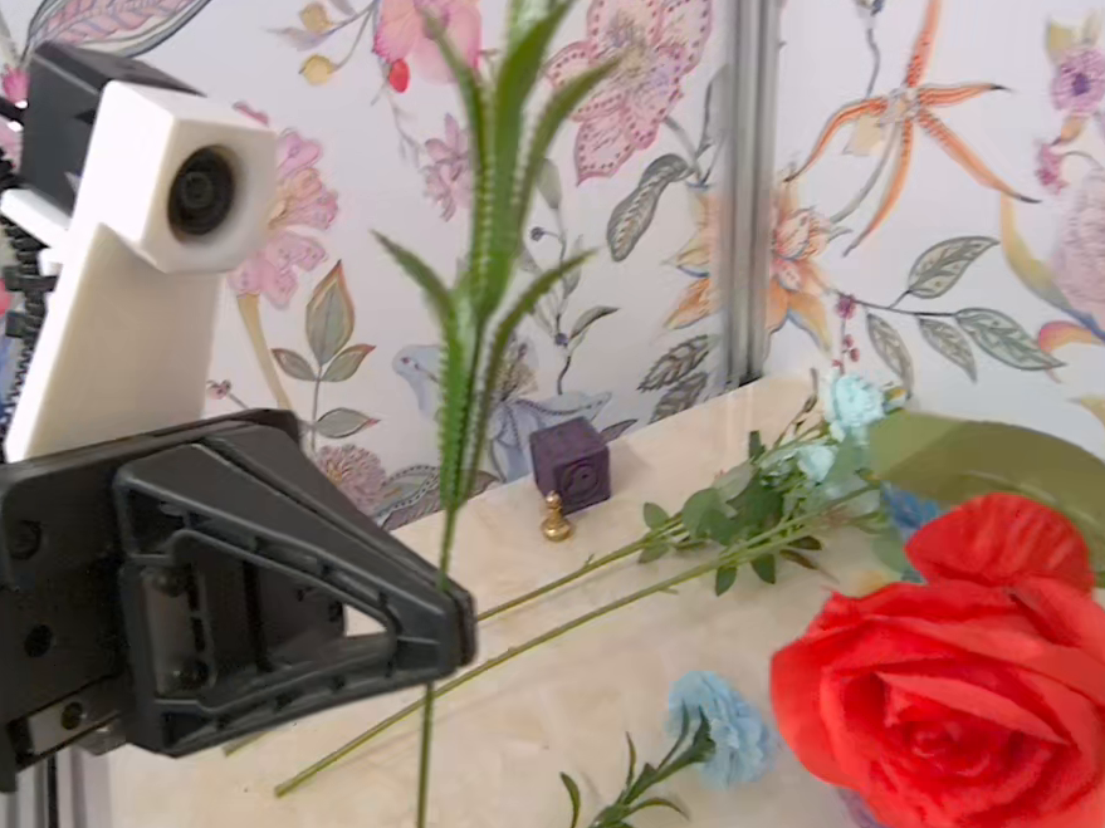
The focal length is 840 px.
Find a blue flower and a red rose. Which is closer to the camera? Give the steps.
Blue flower: at (709, 700), depth: about 51.7 cm
Red rose: at (961, 695), depth: about 19.6 cm
Comparison: 19.6 < 51.7
Answer: red rose
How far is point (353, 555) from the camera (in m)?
0.172
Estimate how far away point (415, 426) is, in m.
0.811
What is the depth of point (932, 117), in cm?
63.5
